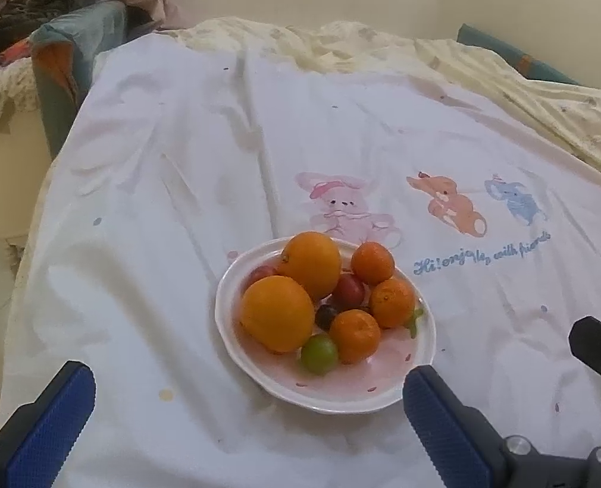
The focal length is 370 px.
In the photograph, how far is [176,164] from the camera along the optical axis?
44.3 cm

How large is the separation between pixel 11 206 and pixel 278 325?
0.850 m

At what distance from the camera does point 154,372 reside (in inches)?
9.43

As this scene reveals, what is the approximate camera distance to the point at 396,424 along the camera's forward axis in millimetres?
262

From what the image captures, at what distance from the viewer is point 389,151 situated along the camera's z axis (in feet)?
1.897

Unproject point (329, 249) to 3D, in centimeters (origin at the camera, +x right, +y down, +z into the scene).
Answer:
(2.6, 0.5, 33.0)

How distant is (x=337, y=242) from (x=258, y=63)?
1.781 feet

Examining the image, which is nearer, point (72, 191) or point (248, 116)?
point (72, 191)

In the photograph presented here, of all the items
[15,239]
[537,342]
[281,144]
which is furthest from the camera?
[15,239]

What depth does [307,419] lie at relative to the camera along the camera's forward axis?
0.251 metres

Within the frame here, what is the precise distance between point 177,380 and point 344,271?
205 millimetres

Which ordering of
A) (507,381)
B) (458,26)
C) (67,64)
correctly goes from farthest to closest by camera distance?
(458,26) → (67,64) → (507,381)

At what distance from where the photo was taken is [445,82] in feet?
3.225

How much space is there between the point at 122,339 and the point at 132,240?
0.340 feet

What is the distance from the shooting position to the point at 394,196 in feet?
1.606

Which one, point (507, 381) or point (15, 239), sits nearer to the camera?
point (507, 381)

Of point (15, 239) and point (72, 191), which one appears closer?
point (72, 191)

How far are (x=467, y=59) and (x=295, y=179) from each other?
1093 mm

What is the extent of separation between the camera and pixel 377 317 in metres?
0.325

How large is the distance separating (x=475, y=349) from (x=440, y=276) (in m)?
0.097

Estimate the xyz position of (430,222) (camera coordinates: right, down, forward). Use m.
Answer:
(0.169, -0.029, 0.454)

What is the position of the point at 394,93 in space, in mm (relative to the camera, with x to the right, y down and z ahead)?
(235, -363, 820)

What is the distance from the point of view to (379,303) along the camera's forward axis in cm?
32.4
